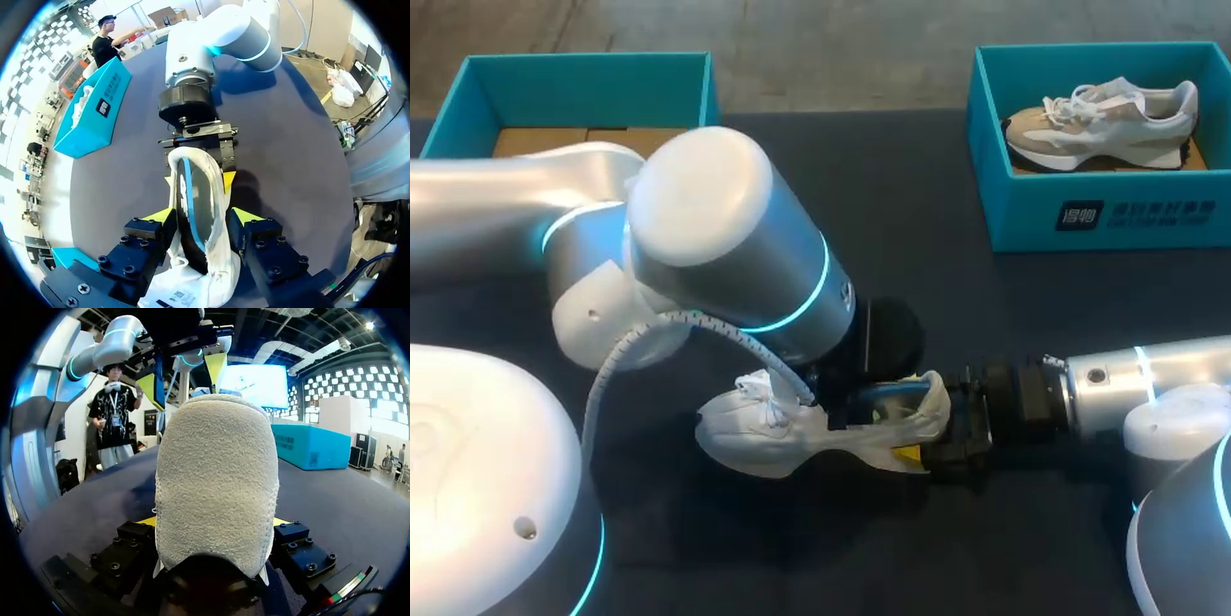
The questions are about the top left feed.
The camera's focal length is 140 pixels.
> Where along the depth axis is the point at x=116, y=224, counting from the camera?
~268 mm
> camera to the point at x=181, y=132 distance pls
~216 mm
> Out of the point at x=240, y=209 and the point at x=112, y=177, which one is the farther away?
the point at x=112, y=177
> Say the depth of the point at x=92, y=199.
~311 mm
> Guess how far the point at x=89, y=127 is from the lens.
~277 mm
